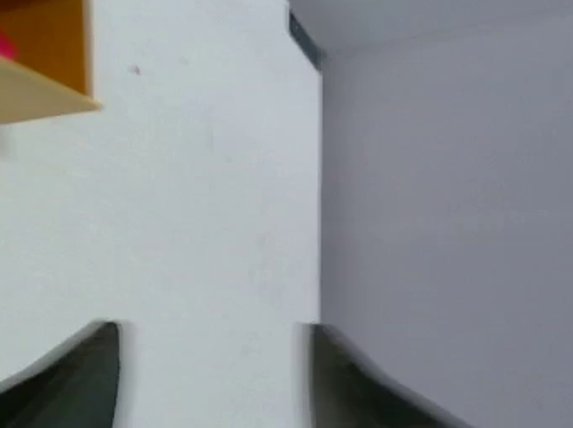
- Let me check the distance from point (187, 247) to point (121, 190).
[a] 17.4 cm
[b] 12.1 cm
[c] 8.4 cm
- c
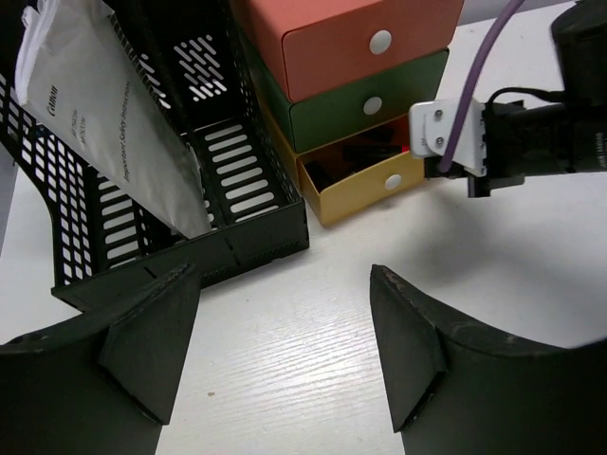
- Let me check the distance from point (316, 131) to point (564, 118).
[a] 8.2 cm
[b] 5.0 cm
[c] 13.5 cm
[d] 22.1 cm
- d
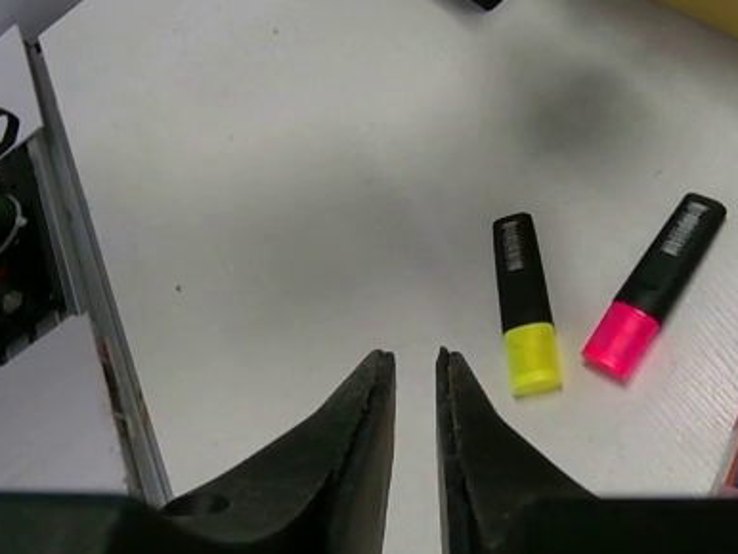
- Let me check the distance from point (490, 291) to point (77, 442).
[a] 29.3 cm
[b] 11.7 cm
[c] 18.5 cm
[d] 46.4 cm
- a
